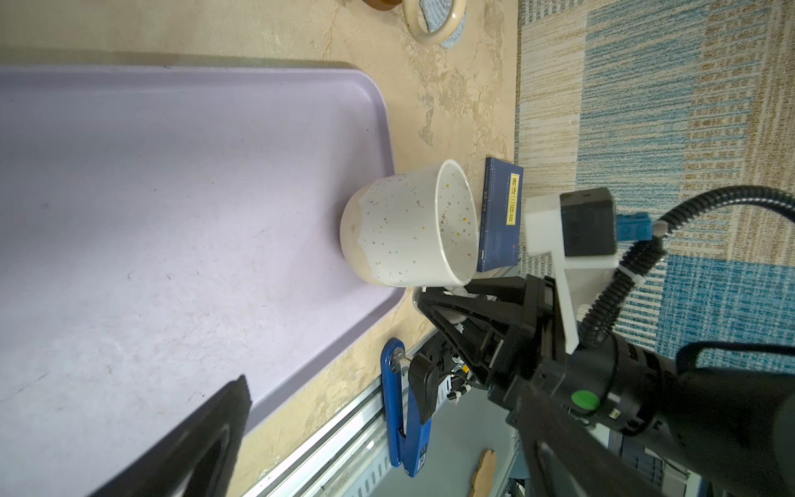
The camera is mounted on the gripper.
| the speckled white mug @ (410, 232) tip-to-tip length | 12 cm |
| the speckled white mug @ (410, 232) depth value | 19 cm |
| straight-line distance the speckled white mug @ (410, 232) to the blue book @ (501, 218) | 38 cm |
